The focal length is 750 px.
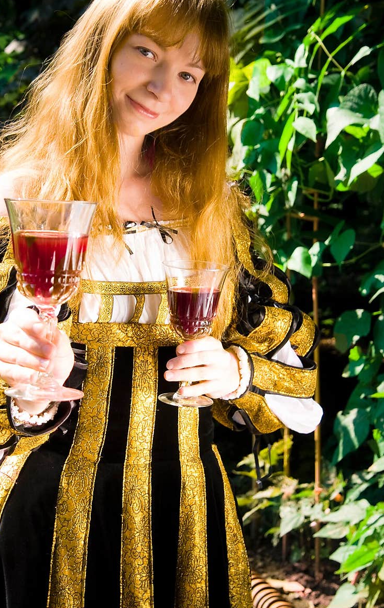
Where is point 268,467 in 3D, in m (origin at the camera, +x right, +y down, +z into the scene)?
(0.29, 0.63, 2.92)

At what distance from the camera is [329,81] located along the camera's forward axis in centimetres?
219

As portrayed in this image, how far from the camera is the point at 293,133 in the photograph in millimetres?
2183

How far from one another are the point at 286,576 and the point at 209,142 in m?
2.04

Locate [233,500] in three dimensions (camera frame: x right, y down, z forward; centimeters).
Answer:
(9, 42, 162)

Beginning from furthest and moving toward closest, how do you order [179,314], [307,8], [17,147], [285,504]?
[285,504] → [307,8] → [17,147] → [179,314]

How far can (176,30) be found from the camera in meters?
1.47

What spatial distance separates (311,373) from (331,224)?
873mm

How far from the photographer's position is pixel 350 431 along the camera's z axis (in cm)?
236

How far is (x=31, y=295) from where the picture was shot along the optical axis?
1.22 m

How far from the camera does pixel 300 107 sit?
215 centimetres

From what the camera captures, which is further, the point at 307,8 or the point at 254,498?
the point at 254,498

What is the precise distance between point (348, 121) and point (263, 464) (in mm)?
1554

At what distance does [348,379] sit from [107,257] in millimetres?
2695

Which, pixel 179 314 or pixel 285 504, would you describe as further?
pixel 285 504

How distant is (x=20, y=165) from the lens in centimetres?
155

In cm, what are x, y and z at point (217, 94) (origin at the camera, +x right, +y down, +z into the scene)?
(6, -48, 171)

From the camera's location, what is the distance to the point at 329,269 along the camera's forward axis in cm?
346

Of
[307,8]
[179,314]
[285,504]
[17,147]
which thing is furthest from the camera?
[285,504]

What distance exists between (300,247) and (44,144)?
3.33 ft

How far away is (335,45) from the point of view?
7.65 feet

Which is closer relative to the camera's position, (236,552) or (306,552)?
(236,552)

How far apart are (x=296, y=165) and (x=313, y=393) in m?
0.94
